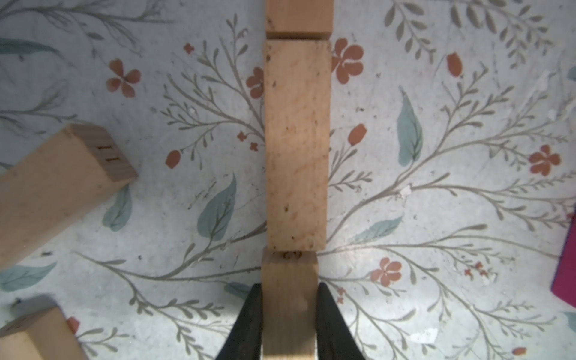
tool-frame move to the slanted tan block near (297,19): Right by 3 millimeters; up by 103 millimeters; forward by 24 millimeters.
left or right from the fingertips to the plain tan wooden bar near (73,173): Left.
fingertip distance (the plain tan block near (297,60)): 93 millimeters.
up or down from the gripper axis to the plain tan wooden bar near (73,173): Up.
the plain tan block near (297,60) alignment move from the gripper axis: Right by 3 millimeters; up by 91 millimeters.
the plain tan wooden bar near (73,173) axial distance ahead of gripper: 6 millimeters.
